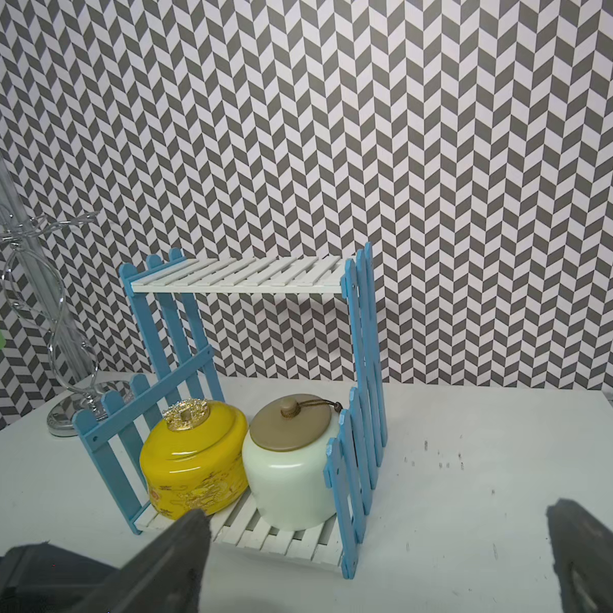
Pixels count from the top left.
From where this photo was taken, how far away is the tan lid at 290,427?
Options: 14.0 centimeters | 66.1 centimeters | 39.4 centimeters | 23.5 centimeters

39.4 centimeters

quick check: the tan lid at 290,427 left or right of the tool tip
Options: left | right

left

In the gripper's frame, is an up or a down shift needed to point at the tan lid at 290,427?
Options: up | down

down

